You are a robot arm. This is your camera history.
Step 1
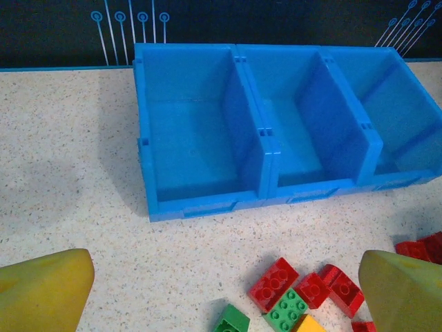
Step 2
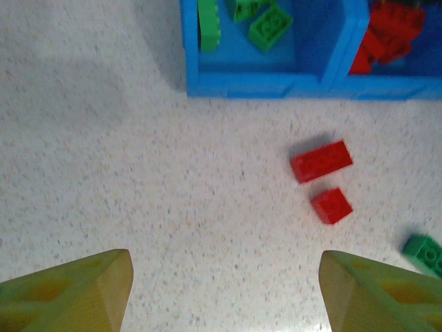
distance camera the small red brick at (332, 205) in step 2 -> The depth is 29.7 centimetres.
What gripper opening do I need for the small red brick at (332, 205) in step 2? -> 3.7 centimetres wide.
